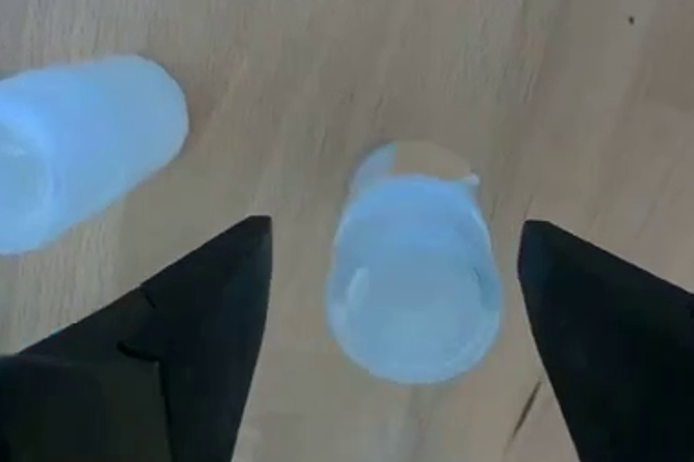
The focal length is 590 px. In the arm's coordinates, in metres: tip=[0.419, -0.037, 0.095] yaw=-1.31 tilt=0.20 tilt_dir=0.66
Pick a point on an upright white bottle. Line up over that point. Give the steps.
Upright white bottle: at (413, 276)
Going straight down, the gripper lands at: (400, 248)
Offset right in the image ≈ 0.002 m
Offset up in the image ≈ -0.003 m
Image right, in the arm's axes = (cos(yaw), sin(yaw)) = (cos(-1.31), sin(-1.31)) = (0.258, -0.966)
Image up, in the arm's axes = (-sin(yaw), cos(yaw)) = (0.966, 0.258)
Move = offset right × image right + offset up × image up = 0.002 × (0.258, -0.966) + (-0.003) × (0.966, 0.258) = (-0.002, -0.003) m
Goal = tip + move = (0.419, -0.037) + (-0.002, -0.003) = (0.417, -0.040) m
Length of the move = √((-0.002)² + (-0.003)²) = 0.004 m
Lined up before the move (within 0.02 m)? 0.004 < 0.02, so yes
